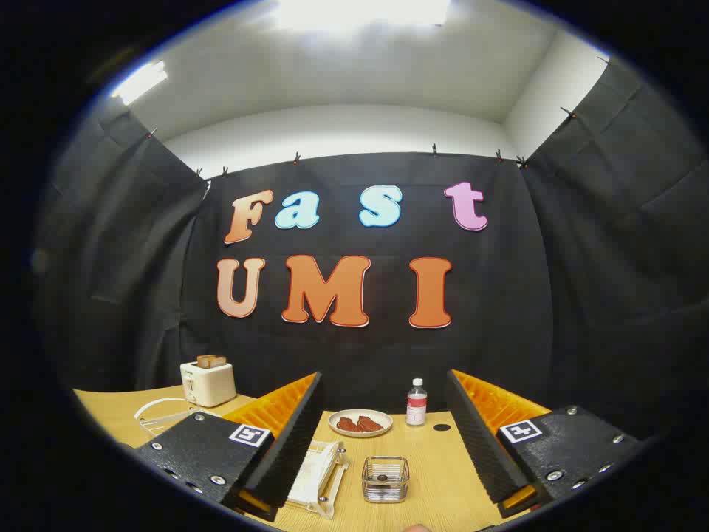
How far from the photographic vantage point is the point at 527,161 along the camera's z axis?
0.919 metres

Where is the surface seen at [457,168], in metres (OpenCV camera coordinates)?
(0.476, -0.547, 0.997)

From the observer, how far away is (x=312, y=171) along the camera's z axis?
113.2 cm

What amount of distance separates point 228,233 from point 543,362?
1.526 meters

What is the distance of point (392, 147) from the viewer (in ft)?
4.598

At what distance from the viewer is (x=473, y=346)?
73.3 cm

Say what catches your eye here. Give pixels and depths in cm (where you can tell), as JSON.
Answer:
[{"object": "white toaster", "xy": [208, 382], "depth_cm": 55.4}, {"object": "small wire basket", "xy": [385, 479]}, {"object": "white dish rack", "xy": [321, 476]}, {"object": "wooden table", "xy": [435, 488]}, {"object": "small water bottle", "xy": [416, 403]}, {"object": "white wire stand", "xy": [158, 415]}]

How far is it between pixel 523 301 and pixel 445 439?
0.614 metres

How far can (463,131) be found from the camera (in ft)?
4.818

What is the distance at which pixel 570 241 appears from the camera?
636mm

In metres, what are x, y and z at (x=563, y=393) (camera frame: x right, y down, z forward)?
(0.714, 0.514, 0.484)

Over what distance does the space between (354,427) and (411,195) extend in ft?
3.287

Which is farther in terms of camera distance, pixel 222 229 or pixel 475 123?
pixel 475 123

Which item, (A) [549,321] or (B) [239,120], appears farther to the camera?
(B) [239,120]

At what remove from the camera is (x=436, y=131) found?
147.1 centimetres

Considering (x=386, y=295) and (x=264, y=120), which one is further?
(x=264, y=120)

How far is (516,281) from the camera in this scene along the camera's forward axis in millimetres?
757

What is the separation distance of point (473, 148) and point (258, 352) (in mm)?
1911
